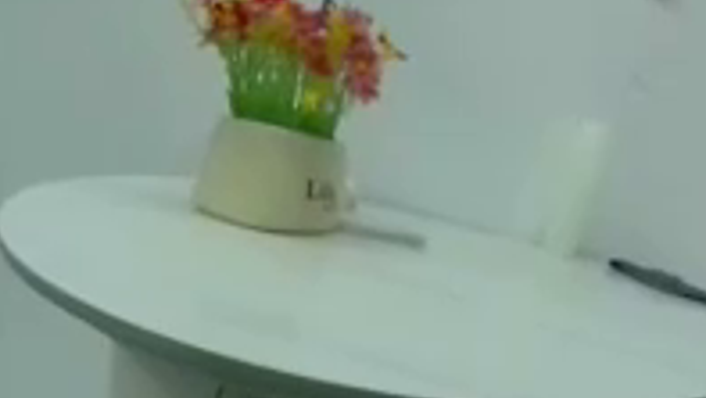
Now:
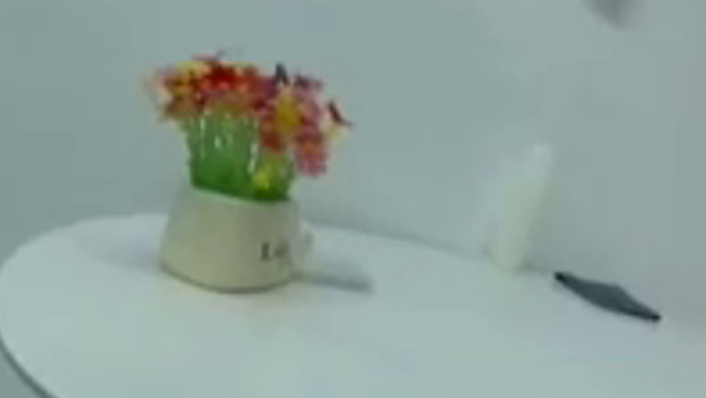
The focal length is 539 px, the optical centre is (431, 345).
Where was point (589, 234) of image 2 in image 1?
[642, 224]
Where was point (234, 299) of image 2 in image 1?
[276, 240]
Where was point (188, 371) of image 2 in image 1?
[220, 284]
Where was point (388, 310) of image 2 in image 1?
[443, 269]
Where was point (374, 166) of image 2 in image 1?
[421, 151]
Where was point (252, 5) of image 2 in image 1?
out of view
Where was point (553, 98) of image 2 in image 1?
[601, 78]
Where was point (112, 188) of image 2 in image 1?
[146, 164]
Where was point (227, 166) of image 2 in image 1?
[270, 99]
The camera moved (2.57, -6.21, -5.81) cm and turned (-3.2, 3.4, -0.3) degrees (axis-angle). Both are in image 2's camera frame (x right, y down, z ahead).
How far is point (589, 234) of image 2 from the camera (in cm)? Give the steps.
Match in image 1: (642, 224)
Lens distortion: too large to triangulate
Estimated depth ≈ 99.5 cm
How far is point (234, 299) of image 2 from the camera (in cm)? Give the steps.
Match in image 1: (276, 240)
Lens distortion: small
With the camera's turn undone = (276, 240) rotated by (3.2, -3.4, 0.3) degrees = (239, 205)
Parallax in y = 205 - 299 = -94 px
Pixels from centre = 205 - 345 = -140 px
Depth = (focal length × move down - pixels from centre × move ahead) / parallax = (539 × (-6.21) - (-140) × (-5.81)) / (-94) = (-3347.19 - 813.4) / (-94) = -4160.59 / (-94) = 44.3 cm
